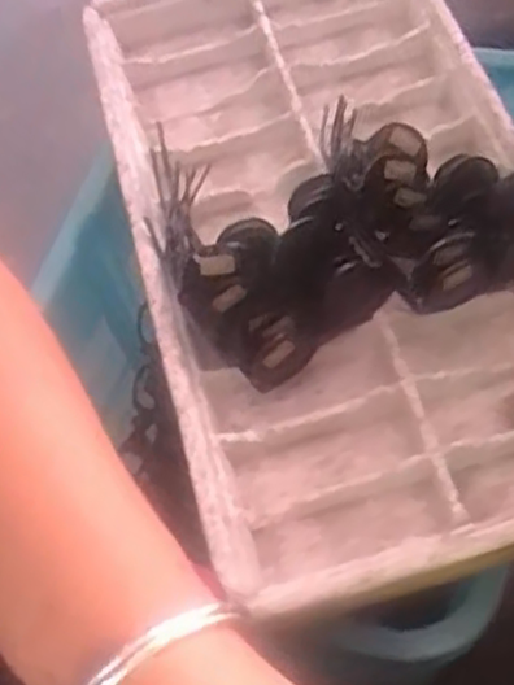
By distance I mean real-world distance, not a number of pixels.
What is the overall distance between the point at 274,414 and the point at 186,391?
7.6 centimetres

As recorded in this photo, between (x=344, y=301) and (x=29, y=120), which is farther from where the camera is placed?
(x=29, y=120)

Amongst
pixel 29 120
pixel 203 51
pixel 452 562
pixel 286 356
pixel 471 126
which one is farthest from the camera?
pixel 29 120

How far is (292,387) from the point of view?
79.9 cm

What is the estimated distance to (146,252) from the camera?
0.855 m

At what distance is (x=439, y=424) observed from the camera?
2.462 ft

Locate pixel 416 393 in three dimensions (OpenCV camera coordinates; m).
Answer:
(0.128, 0.041, 0.750)

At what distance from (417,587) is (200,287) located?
293 millimetres

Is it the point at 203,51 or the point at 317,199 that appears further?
the point at 203,51

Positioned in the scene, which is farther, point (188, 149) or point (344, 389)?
point (188, 149)

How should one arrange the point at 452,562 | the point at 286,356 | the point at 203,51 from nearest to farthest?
the point at 452,562, the point at 286,356, the point at 203,51

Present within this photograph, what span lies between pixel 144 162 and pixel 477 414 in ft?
1.323

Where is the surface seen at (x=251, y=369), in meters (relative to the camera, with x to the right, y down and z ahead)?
(-0.004, 0.022, 0.777)

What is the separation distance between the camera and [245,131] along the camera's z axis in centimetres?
95.1

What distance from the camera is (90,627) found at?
250 mm

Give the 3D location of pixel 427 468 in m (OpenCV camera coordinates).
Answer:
(0.131, 0.097, 0.712)

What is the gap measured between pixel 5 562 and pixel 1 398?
0.054 m

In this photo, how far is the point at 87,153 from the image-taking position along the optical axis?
2.036m

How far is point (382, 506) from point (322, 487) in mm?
50

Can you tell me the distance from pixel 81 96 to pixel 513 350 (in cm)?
143.4

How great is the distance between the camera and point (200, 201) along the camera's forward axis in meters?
0.922

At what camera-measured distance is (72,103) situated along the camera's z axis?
2.020 m

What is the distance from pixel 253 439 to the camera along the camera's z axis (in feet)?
2.528
